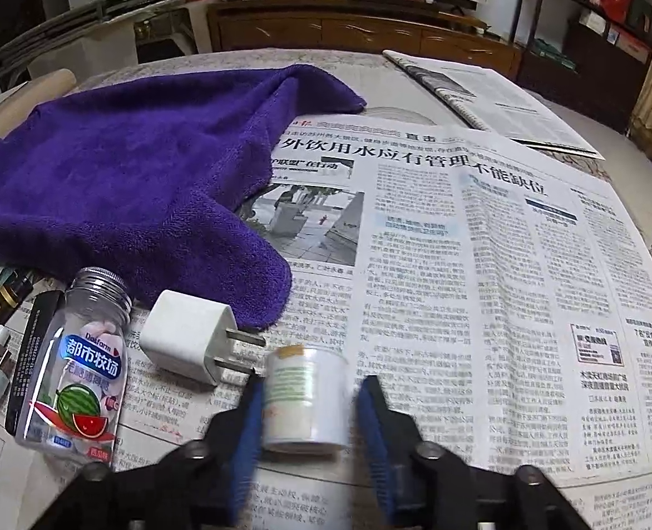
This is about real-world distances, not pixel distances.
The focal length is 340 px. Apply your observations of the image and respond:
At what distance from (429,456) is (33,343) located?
0.565ft

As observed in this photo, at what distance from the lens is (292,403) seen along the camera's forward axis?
0.097 m

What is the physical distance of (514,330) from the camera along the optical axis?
5.69 inches

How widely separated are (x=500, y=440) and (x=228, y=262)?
5.24 inches

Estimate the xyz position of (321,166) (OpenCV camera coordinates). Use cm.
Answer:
(-0.3, -6.6, 22.2)

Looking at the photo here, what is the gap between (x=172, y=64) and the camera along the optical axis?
0.432 m

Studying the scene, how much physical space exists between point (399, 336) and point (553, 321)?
8.8 cm

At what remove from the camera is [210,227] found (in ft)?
0.438

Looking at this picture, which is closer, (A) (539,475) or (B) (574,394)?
(A) (539,475)

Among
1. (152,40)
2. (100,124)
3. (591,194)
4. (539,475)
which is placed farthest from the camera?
(152,40)

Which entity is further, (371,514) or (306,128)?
(306,128)

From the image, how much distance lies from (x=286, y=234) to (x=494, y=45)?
6.880 ft

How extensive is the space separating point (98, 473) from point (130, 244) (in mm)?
95

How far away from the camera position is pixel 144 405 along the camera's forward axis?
0.380 feet

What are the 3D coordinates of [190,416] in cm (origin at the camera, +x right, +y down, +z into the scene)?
(-5.2, 5.7, 11.5)

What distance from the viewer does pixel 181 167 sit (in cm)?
21.1

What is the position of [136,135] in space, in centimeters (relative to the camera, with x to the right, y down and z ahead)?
(-16.2, -11.7, 25.1)

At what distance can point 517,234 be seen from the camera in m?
0.188

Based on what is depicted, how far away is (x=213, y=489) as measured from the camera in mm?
61

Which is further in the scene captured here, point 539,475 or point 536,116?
point 536,116

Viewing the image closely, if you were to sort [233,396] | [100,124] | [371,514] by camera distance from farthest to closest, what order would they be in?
[100,124] > [233,396] > [371,514]

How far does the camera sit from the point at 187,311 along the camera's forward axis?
11.6 centimetres

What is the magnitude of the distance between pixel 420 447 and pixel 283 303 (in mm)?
86
